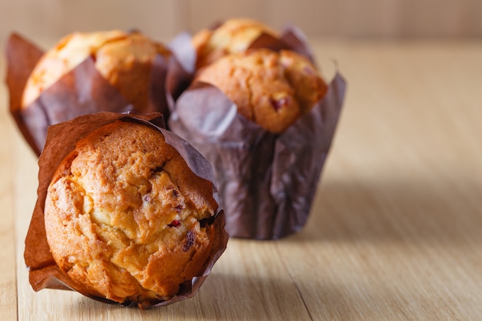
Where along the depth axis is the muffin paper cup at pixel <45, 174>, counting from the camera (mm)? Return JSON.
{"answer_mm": 518}
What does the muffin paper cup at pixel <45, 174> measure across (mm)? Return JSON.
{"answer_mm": 84}
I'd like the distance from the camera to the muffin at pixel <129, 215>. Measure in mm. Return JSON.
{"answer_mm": 495}
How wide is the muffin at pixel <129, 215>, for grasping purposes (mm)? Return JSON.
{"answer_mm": 81}
